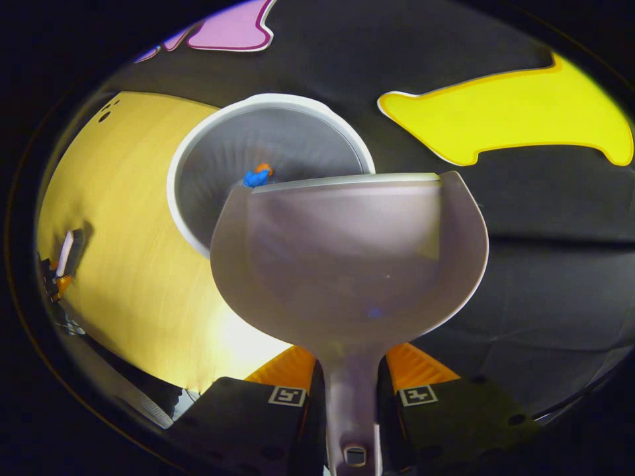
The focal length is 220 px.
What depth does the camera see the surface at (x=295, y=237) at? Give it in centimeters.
Approximately 18.8 cm.
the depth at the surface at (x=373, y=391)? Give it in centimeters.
Approximately 7.5 cm.
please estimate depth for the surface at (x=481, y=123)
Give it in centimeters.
Approximately 13.6 cm.
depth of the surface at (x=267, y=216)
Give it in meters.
Approximately 0.194 m.
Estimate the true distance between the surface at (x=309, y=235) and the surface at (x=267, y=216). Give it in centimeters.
Approximately 4.5 cm.
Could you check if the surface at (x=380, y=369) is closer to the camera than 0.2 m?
Yes.
